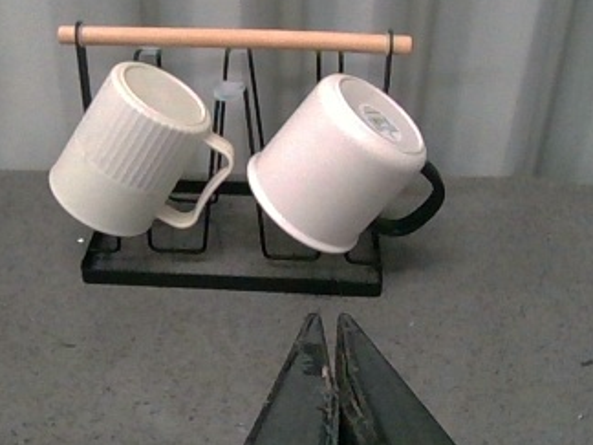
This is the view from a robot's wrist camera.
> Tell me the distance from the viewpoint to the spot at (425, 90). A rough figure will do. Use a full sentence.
The spot at (425, 90) has a depth from the camera of 27 inches.
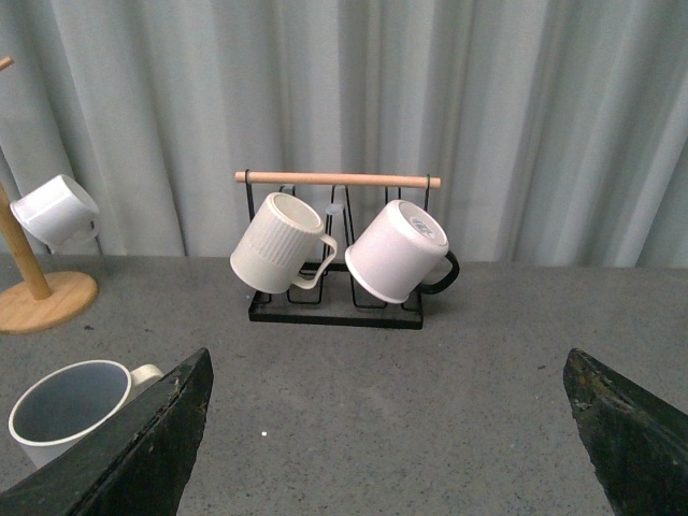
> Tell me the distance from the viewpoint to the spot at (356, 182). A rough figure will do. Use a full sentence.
The spot at (356, 182) has a depth from the camera of 20 inches.
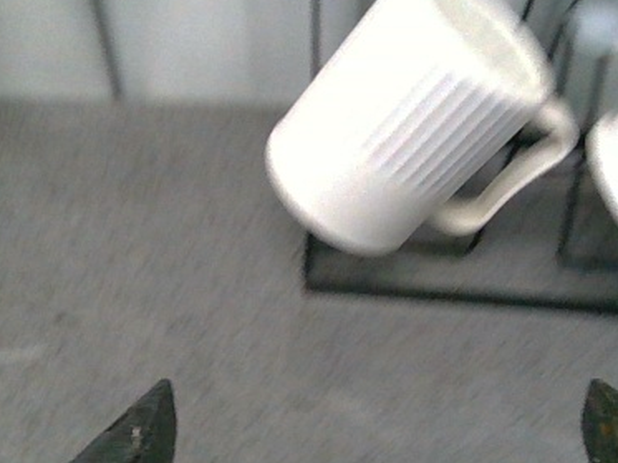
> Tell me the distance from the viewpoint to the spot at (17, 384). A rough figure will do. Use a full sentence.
The spot at (17, 384) has a depth from the camera of 13 inches.
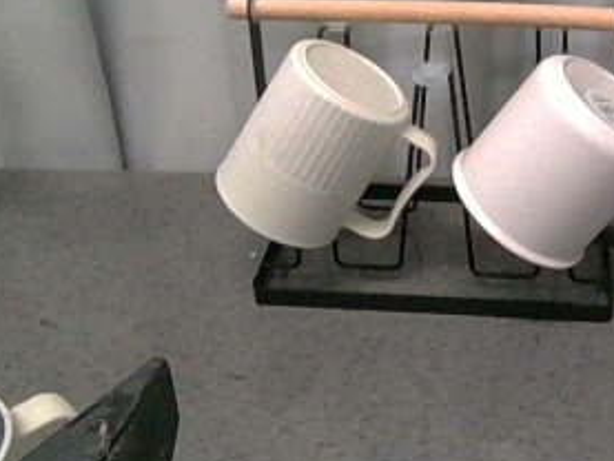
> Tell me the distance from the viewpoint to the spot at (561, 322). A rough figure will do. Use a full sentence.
The spot at (561, 322) has a depth from the camera of 21 inches.
